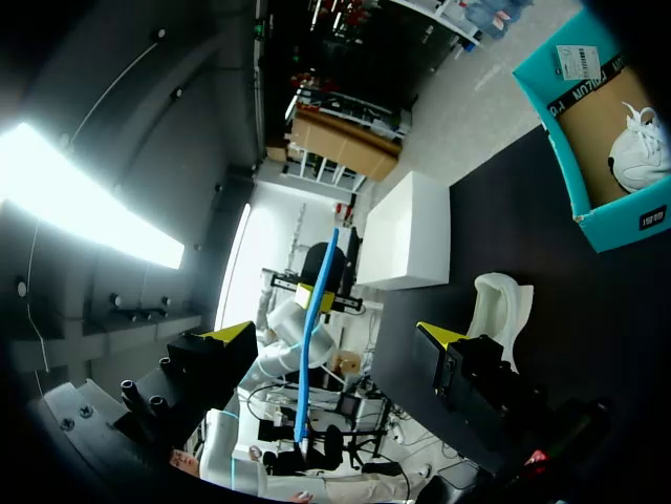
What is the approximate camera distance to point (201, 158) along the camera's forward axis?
11.211 ft

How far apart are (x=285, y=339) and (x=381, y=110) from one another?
11.953ft

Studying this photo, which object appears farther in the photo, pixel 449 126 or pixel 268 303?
pixel 449 126

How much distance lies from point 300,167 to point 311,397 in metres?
4.926

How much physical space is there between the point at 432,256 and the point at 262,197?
5.104 m

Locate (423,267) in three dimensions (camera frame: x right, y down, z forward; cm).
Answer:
(21.3, 4.8, 52.3)

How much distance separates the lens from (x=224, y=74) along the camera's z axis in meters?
2.349

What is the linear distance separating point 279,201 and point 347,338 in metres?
3.444

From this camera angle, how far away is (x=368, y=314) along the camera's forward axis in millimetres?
3088

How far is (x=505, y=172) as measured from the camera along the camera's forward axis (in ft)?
1.270

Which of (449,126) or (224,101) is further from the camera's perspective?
(224,101)

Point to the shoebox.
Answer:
[597, 138]

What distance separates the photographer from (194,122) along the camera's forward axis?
2.683 m

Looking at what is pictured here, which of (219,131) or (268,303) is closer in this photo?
(268,303)

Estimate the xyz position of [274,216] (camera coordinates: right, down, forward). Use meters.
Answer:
(-1.472, -0.724, 5.020)

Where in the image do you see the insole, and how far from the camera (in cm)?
(496, 315), 31.6 cm

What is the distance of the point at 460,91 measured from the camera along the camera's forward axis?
169.1 centimetres

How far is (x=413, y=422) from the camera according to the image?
1311 millimetres

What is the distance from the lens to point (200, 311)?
426.6 cm
